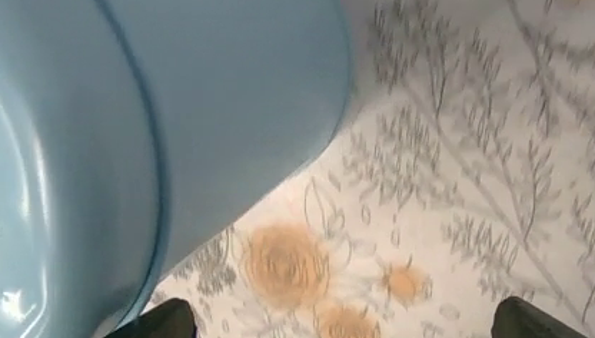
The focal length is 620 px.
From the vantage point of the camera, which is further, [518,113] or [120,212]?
[518,113]

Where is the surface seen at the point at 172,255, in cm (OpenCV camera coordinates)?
(-2.7, 1.9, 13.4)

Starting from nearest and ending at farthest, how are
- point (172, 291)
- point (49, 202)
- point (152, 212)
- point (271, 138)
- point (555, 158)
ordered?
point (49, 202) < point (152, 212) < point (271, 138) < point (555, 158) < point (172, 291)

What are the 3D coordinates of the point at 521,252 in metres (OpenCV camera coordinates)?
(0.089, 0.033, 0.237)

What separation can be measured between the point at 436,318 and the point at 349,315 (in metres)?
0.039

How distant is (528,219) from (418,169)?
0.047m

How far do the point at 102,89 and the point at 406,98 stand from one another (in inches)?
5.89

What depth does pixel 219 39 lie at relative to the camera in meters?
0.149

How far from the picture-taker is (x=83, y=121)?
0.103 m

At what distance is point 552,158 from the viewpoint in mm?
224

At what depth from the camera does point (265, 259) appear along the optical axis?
0.278 metres

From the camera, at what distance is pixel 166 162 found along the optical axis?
0.123 m

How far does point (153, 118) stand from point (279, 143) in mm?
68

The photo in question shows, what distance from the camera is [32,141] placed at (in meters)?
0.097

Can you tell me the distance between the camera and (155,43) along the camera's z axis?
0.125 m

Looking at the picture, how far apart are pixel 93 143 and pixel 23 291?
2.7 cm

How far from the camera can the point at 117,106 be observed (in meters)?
0.111

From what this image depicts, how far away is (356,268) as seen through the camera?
0.865 feet

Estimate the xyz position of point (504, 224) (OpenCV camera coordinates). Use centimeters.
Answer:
(8.1, 2.2, 23.6)

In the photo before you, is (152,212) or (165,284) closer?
(152,212)

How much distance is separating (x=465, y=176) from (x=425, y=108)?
0.101 feet

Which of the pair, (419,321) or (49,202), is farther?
(419,321)

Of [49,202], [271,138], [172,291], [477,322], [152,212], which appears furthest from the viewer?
[172,291]
